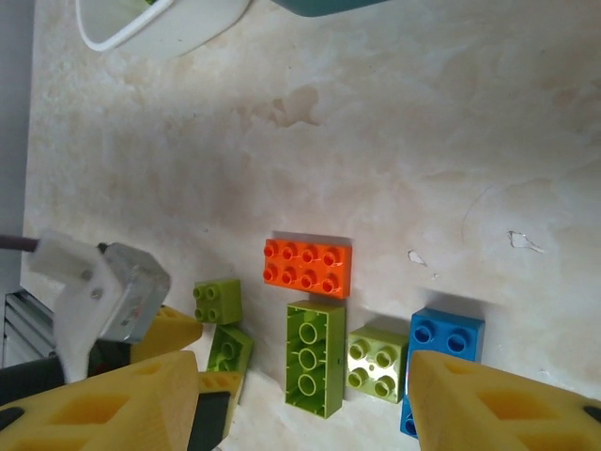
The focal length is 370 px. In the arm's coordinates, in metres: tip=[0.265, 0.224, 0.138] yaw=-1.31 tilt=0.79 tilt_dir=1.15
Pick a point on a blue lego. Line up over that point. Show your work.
Blue lego: pixel (449, 334)
Spot straight below the gripper: (450, 299)
Error right in the picture ≈ 0.005 m
Error up in the picture ≈ -0.014 m
Picture right, in the arm's axes = (cos(yaw), sin(yaw)) = (cos(-1.31), sin(-1.31)) = (0.258, -0.966)
Picture up, in the arm's axes = (-sin(yaw), cos(yaw)) = (0.966, 0.258)
Move = error right * picture right + error up * picture up = 0.005 * (0.258, -0.966) + (-0.014) * (0.966, 0.258) = (-0.012, -0.008) m
New position = tip + move = (0.265, 0.224) + (-0.012, -0.008) = (0.253, 0.216) m
Distance to move = sqrt((-0.012)^2 + (-0.008)^2) = 0.014 m
Already lined up (within 0.02 m)? 0.014 < 0.02, so yes
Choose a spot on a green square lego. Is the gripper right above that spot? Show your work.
Green square lego: pixel (377, 361)
Spot straight below the gripper: (450, 299)
Error right in the picture ≈ -0.032 m
Error up in the picture ≈ -0.033 m
Picture right, in the arm's axes = (cos(yaw), sin(yaw)) = (cos(-1.31), sin(-1.31)) = (0.258, -0.966)
Picture up, in the arm's axes = (-sin(yaw), cos(yaw)) = (0.966, 0.258)
Move = error right * picture right + error up * picture up = -0.032 * (0.258, -0.966) + (-0.033) * (0.966, 0.258) = (-0.040, 0.022) m
New position = tip + move = (0.265, 0.224) + (-0.040, 0.022) = (0.225, 0.246) m
Distance to move = sqrt((-0.040)^2 + 0.022^2) = 0.046 m
Lined up (within 0.02 m)? 0.046 >= 0.02, so no
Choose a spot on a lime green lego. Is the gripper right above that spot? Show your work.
Lime green lego: pixel (232, 345)
Spot straight below the gripper: (450, 299)
Error right in the picture ≈ -0.153 m
Error up in the picture ≈ -0.048 m
Picture right, in the arm's axes = (cos(yaw), sin(yaw)) = (cos(-1.31), sin(-1.31)) = (0.258, -0.966)
Picture up, in the arm's axes = (-sin(yaw), cos(yaw)) = (0.966, 0.258)
Move = error right * picture right + error up * picture up = -0.153 * (0.258, -0.966) + (-0.048) * (0.966, 0.258) = (-0.086, 0.135) m
New position = tip + move = (0.265, 0.224) + (-0.086, 0.135) = (0.179, 0.359) m
Distance to move = sqrt((-0.086)^2 + 0.135^2) = 0.160 m
Lined up (within 0.02 m)? 0.160 >= 0.02, so no
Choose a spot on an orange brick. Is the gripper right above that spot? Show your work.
Orange brick: pixel (297, 265)
Spot straight below the gripper: (450, 299)
Error right in the picture ≈ -0.092 m
Error up in the picture ≈ 0.014 m
Picture right, in the arm's axes = (cos(yaw), sin(yaw)) = (cos(-1.31), sin(-1.31)) = (0.258, -0.966)
Picture up, in the arm's axes = (-sin(yaw), cos(yaw)) = (0.966, 0.258)
Move = error right * picture right + error up * picture up = -0.092 * (0.258, -0.966) + 0.014 * (0.966, 0.258) = (-0.010, 0.092) m
New position = tip + move = (0.265, 0.224) + (-0.010, 0.092) = (0.255, 0.316) m
Distance to move = sqrt((-0.010)^2 + 0.092^2) = 0.093 m
Lined up (within 0.02 m)? 0.093 >= 0.02, so no
